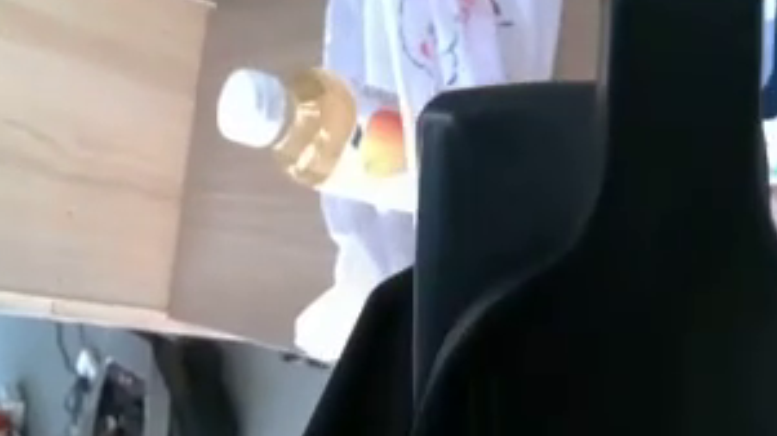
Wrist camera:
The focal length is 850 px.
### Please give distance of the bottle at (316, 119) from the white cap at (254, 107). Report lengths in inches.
1.4

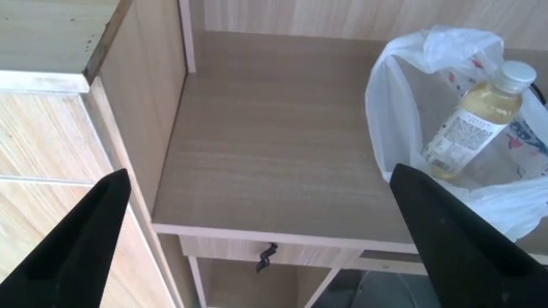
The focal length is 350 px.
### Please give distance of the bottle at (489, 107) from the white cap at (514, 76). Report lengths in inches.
1.5

